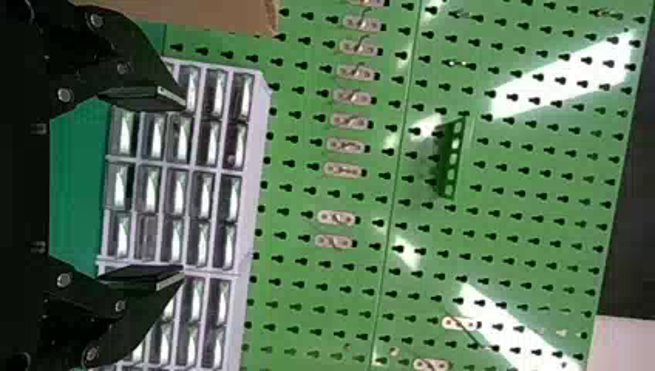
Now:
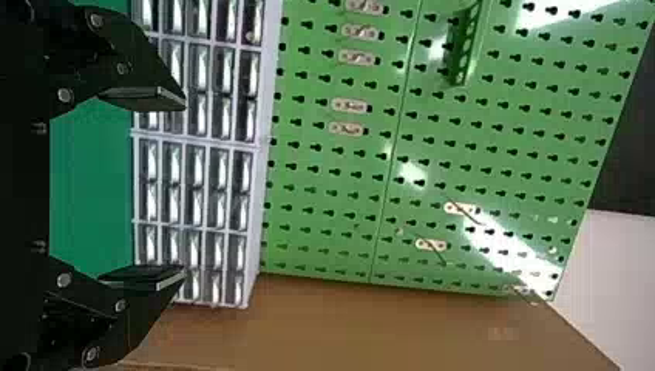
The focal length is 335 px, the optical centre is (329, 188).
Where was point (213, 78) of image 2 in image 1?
[191, 202]
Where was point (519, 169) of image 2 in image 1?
[518, 279]
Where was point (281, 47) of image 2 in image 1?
[266, 160]
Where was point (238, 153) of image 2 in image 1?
[215, 281]
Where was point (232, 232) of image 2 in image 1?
[204, 370]
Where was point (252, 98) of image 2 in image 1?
[232, 223]
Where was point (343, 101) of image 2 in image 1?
[330, 213]
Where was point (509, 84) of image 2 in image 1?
[498, 192]
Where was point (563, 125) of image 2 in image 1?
[557, 233]
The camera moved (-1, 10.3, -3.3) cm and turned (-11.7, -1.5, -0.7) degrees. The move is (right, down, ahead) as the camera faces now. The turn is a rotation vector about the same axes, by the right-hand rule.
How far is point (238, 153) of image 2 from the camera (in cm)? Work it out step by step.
Match in image 1: (215, 281)
Lens distortion: small
Without the rotation = (215, 281) rotated by (11.7, 1.5, 0.7) degrees = (228, 209)
Parallax in y = 209 - 153 = 56 px
Pixels from centre = 209 - 188 = 21 px
Depth = (focal length × move down - pixels from centre × move ahead) / parallax = (335 × 10.3 - 21 × (-3.3)) / 56 = (3450.5 - (-69.3)) / 56 = 3519.8 / 56 = 62.9 cm
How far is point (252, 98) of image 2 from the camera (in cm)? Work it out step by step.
Match in image 1: (232, 223)
Lens distortion: small
Without the rotation = (232, 223) rotated by (11.7, 1.5, 0.7) degrees = (241, 153)
Parallax in y = 153 - 98 = 55 px
Pixels from centre = 153 - 188 = -35 px
Depth = (focal length × move down - pixels from centre × move ahead) / parallax = (335 × 10.3 - (-35) × (-3.3)) / 55 = (3450.5 - 115.5) / 55 = 3335 / 55 = 60.6 cm
